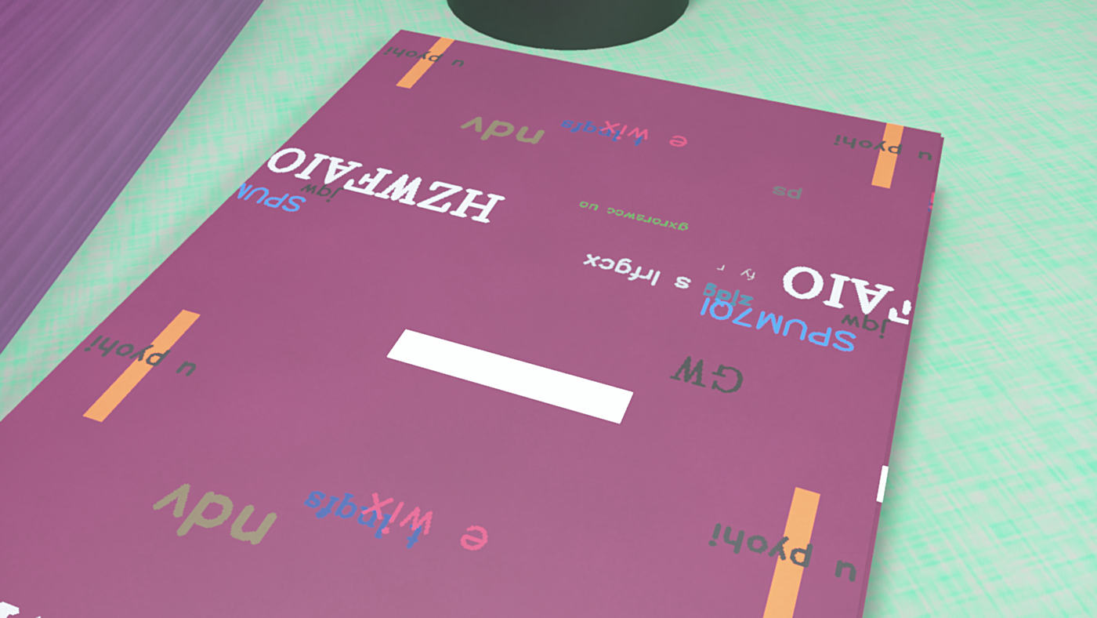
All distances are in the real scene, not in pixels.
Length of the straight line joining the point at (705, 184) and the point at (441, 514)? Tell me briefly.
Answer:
About 11.0 centimetres, straight-line.
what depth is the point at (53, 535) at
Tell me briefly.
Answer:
It's roughly 17.0 centimetres from the lens.
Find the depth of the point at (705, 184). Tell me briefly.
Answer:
24.3 centimetres.
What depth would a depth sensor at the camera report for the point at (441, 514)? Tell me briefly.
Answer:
About 17.3 centimetres from the camera.
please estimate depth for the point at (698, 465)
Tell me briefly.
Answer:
Looks like 18.1 centimetres.
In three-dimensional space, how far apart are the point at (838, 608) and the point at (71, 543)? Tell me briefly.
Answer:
I'd say 12.5 centimetres.
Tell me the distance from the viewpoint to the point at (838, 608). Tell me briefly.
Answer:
Looks like 16.0 centimetres.
